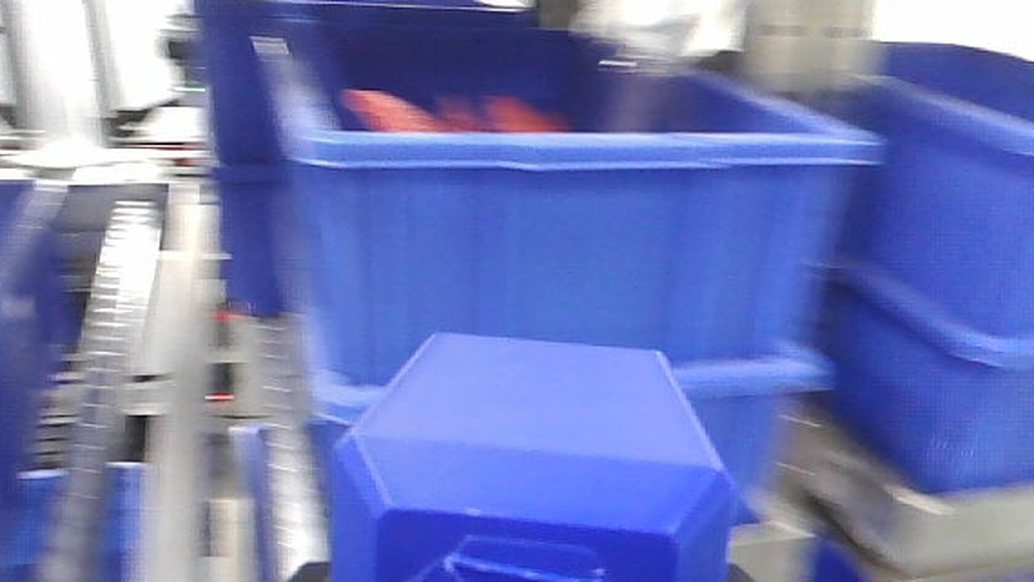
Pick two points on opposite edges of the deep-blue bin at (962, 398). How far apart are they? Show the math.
Real size ≈ 13.8 cm
Opposite edges: (938, 492), (980, 333)
Apparent size = sqrt((980 - 938)^2 + (492 - 333)^2) = 164 px
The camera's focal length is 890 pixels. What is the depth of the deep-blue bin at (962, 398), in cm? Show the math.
Distance = focal length * real size / apparent size = 890 * 13.8 / 164 = 74.9 cm
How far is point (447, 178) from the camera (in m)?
0.530
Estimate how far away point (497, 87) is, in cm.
99.1
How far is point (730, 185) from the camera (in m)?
0.581
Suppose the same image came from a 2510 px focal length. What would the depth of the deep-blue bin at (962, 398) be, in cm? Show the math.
Distance = focal length * real size / apparent size = 2510 * 13.8 / 164 = 211.2 cm
